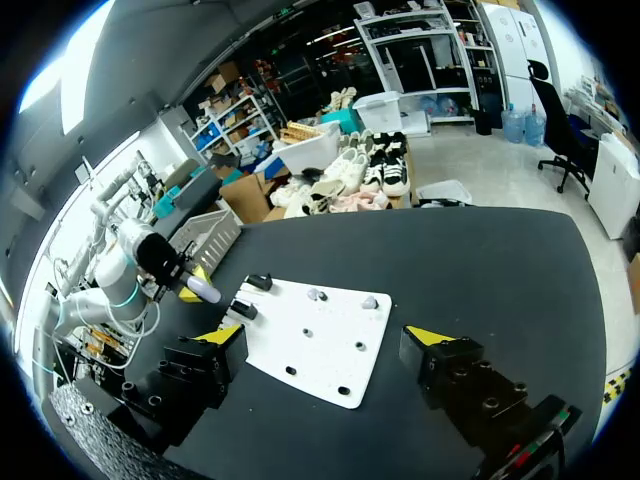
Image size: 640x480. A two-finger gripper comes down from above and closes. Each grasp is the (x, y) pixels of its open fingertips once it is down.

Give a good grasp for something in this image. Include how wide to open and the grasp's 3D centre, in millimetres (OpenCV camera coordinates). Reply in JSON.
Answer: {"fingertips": [[232, 323], [260, 304]], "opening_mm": 69, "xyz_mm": [-140, 113, 349]}

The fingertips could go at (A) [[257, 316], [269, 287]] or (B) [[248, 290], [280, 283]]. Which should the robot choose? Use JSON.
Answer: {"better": "B", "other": "finger_hits_object"}

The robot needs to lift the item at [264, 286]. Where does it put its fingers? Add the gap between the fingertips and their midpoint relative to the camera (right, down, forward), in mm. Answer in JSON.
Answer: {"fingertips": [[248, 285], [282, 282]], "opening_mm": 84, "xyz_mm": [-113, 62, 381]}

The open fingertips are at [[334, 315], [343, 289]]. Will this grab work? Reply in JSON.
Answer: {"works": false, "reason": "misses"}

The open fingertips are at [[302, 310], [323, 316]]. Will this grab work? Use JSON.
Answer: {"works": false, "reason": "misses"}

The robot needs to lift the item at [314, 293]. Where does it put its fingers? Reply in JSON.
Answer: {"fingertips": [[315, 312], [323, 288]]}

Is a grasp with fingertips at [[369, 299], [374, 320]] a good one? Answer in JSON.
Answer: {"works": true}

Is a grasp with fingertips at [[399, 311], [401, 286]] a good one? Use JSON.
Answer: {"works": false, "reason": "misses"}

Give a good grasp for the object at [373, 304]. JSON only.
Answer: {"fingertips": [[356, 306], [389, 314]]}

